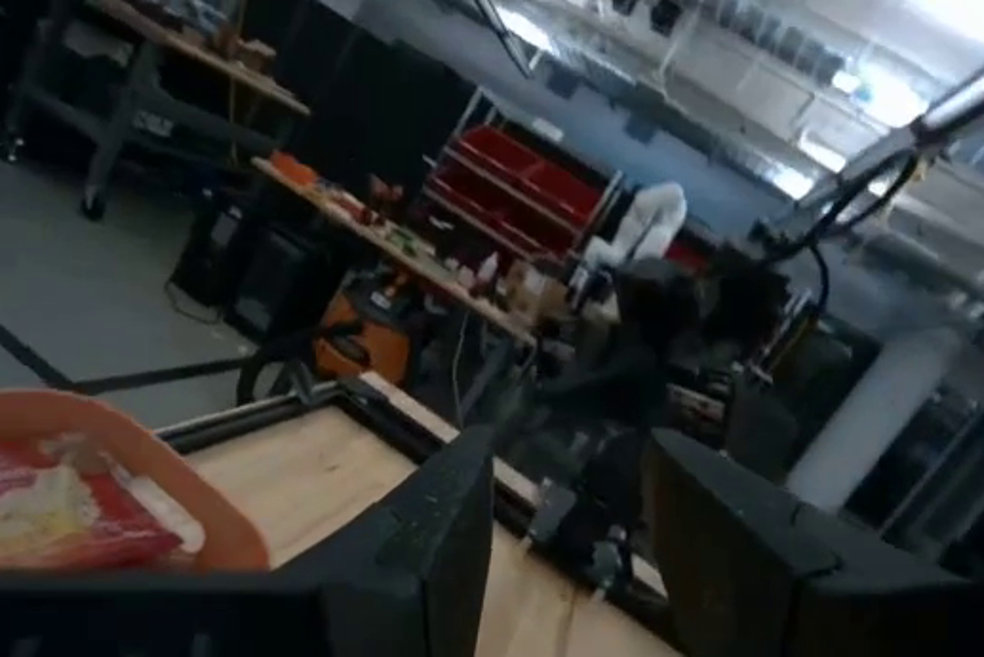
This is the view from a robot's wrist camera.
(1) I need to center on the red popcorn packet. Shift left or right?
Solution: left
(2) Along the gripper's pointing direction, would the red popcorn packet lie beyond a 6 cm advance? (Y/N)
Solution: Y
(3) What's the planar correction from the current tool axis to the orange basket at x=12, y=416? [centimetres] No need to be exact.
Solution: 29 left, 9 down
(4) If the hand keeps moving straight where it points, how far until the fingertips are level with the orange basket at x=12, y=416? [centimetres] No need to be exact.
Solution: 20
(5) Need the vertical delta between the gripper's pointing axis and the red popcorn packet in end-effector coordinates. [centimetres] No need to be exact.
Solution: 11 down
